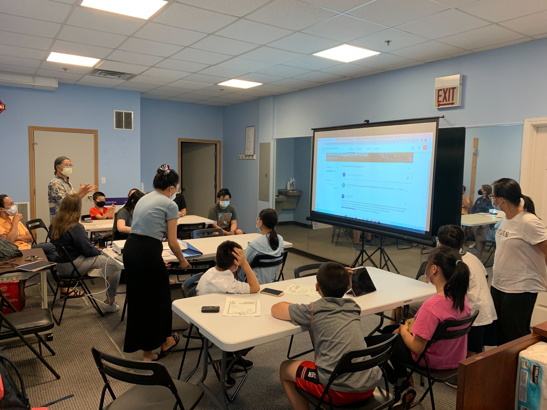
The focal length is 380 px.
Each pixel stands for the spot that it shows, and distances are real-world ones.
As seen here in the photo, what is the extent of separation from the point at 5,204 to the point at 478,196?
5.43 m

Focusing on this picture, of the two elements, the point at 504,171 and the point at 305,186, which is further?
the point at 305,186

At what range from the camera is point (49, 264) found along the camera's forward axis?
121 inches

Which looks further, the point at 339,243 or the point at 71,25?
the point at 339,243

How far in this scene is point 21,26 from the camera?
3707 millimetres

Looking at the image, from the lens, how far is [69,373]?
2842 mm

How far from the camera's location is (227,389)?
8.76 feet

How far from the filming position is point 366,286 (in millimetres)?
2662

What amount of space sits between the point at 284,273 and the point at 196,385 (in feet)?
12.4

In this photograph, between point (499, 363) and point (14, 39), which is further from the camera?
point (14, 39)

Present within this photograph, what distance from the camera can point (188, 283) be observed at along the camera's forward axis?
286cm

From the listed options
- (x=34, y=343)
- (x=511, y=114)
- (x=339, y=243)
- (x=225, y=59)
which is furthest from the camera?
(x=339, y=243)

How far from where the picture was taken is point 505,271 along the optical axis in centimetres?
282

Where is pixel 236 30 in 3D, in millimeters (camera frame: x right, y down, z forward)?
(-358, -1700, 3752)

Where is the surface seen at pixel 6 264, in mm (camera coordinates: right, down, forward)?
(-2131, 475, 3068)

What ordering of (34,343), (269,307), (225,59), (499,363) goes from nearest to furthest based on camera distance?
(499,363) < (269,307) < (34,343) < (225,59)

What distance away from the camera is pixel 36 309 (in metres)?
2.90

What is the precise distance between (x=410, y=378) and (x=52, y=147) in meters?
6.59

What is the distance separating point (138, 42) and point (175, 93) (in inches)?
125

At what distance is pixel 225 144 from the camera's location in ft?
29.3

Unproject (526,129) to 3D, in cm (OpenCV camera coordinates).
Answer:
(251, -75, 381)

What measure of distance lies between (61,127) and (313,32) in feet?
16.4

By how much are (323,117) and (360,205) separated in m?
2.01
